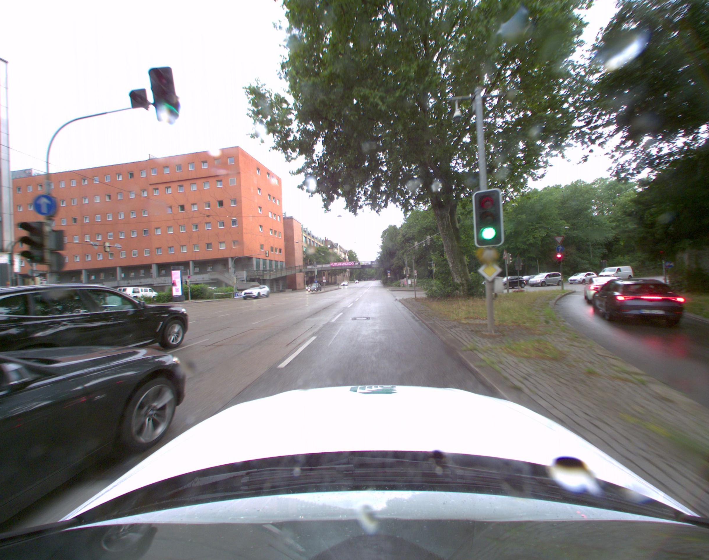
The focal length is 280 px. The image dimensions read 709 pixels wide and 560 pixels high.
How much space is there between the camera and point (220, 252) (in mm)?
55181

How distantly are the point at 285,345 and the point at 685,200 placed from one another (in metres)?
18.6

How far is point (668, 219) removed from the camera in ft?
50.6

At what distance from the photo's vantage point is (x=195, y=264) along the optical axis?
59952mm

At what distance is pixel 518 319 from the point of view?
348 inches

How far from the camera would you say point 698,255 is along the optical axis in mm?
14431

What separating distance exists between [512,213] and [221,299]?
172 feet

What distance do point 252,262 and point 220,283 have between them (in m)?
6.97

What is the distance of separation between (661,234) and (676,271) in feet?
7.62

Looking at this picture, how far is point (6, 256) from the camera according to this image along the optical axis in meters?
21.3

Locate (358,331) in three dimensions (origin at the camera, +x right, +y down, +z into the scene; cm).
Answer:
(12, 153, 858)

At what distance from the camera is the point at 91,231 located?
61364 millimetres

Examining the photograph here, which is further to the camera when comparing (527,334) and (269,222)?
(269,222)

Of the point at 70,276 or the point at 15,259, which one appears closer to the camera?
the point at 15,259

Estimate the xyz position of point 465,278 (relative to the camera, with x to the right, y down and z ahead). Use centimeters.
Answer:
(750, -7, 1865)

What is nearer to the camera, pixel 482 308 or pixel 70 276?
pixel 482 308

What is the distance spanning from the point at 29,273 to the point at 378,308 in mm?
26410

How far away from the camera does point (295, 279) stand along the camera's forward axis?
76225 mm

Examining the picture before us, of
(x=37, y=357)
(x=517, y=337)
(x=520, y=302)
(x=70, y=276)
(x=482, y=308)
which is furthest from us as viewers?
(x=70, y=276)

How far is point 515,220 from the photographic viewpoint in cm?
5185

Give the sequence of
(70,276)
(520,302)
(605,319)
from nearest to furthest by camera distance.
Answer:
(605,319) → (520,302) → (70,276)

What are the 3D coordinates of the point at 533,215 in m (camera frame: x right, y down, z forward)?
(32.69, -11.52, 49.99)

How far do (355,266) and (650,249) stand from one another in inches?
2277
